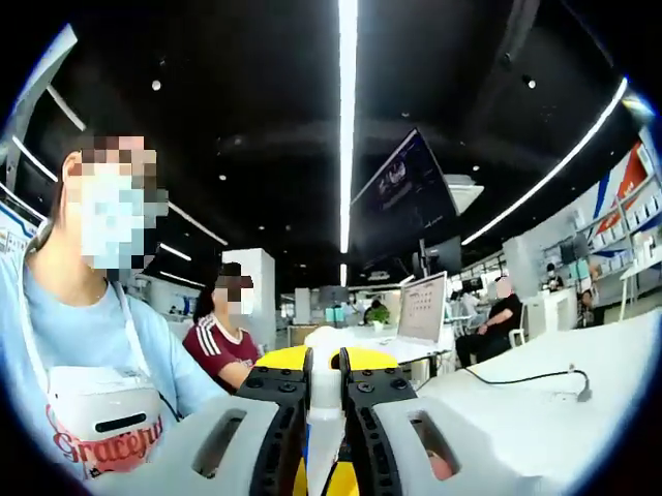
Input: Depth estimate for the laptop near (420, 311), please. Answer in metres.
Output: 0.72 metres.
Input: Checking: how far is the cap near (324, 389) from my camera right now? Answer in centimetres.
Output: 9 centimetres.
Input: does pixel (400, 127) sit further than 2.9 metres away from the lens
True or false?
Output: False.
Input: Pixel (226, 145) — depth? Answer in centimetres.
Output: 240 centimetres.
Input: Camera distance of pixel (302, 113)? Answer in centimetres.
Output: 210 centimetres.
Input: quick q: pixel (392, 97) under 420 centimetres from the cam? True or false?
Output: True.
